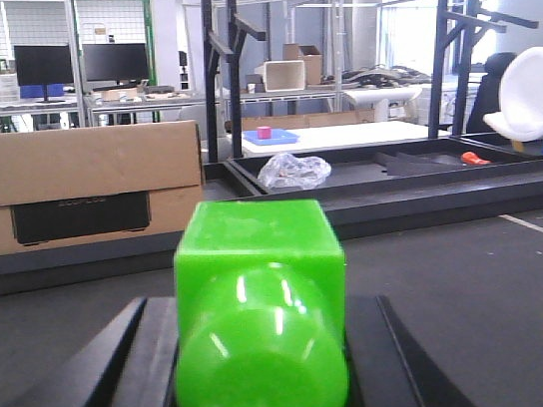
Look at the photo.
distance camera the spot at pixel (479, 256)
Somewhere near 100.4 cm.
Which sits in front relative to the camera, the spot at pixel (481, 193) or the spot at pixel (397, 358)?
The spot at pixel (397, 358) is nearer.
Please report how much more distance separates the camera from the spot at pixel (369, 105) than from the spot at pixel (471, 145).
My estimate is 125.2 cm.
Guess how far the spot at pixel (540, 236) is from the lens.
Around 109.0 cm.
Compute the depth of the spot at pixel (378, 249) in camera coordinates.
Approximately 104.0 cm.
